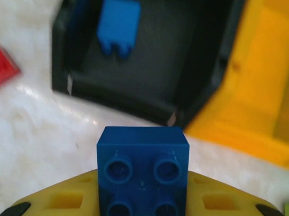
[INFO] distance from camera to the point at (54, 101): 20 cm
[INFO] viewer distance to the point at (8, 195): 19 cm
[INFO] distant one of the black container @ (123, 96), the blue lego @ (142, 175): the black container
